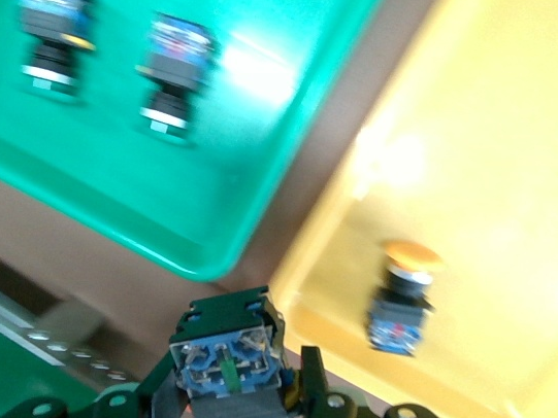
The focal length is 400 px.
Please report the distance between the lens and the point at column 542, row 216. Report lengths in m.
0.29
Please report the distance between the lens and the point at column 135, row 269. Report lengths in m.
0.32
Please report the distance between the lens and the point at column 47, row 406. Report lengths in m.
0.11
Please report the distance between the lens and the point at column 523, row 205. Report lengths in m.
0.29
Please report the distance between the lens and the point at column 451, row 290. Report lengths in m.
0.31
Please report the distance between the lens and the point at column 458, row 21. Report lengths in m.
0.27
